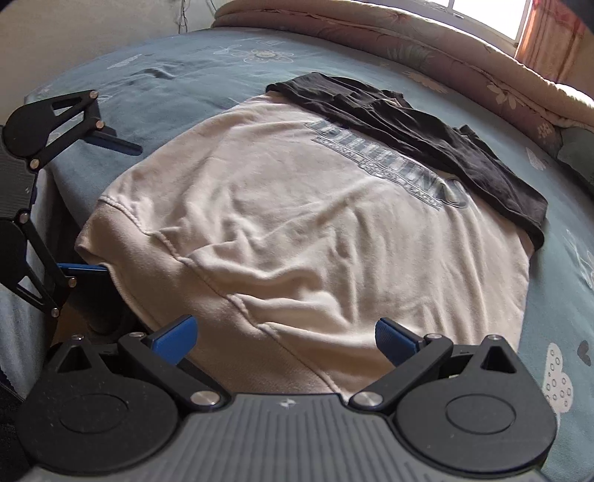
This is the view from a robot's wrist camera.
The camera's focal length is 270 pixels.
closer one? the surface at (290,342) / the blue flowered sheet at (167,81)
the surface at (290,342)
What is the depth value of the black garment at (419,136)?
0.363 m
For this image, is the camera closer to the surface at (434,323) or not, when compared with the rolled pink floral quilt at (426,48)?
yes
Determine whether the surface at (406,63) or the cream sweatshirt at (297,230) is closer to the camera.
the cream sweatshirt at (297,230)
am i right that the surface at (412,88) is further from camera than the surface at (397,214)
yes
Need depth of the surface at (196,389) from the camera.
0.061 m
